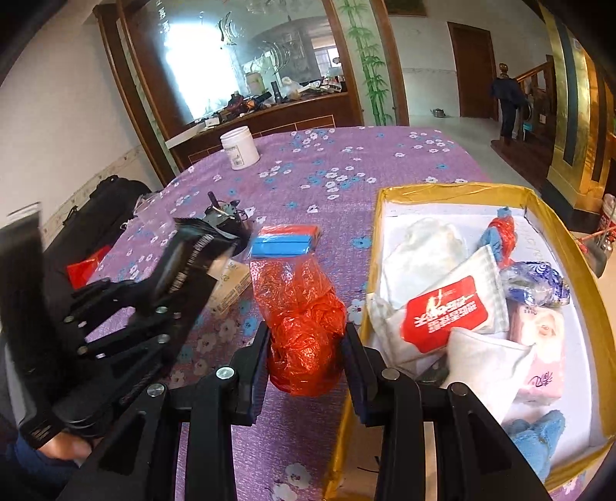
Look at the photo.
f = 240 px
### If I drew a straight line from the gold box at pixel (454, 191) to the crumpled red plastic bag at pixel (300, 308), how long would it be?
25.8 centimeters.

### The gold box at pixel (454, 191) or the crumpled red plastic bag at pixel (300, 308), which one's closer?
The crumpled red plastic bag.

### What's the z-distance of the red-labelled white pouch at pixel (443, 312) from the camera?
14.4 centimeters.

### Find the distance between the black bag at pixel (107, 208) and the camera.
107.2 centimeters.

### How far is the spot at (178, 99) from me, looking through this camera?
123.3 centimeters.

